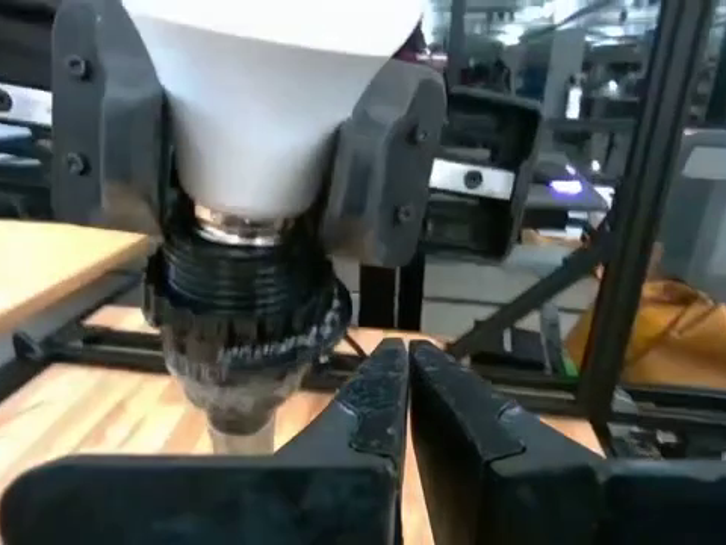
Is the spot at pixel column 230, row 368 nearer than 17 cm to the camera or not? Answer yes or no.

yes

